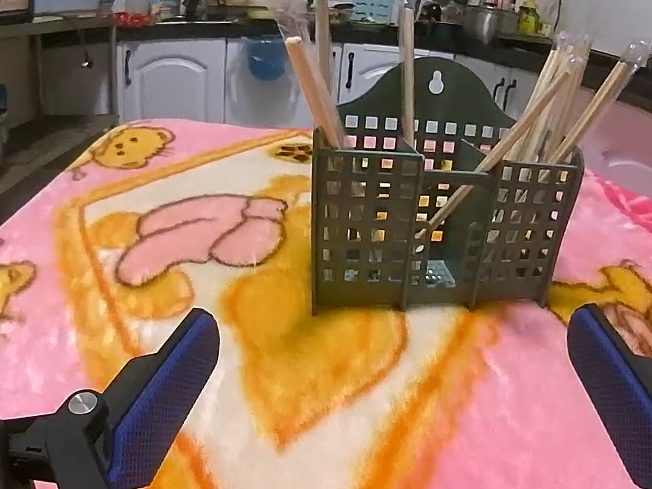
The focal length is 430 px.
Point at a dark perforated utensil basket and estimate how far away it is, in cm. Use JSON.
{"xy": [377, 191], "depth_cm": 25.0}
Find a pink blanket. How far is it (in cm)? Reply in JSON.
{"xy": [370, 470], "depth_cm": 16.5}
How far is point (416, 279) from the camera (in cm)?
28.1
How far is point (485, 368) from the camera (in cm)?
23.6
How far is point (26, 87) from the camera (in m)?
1.134
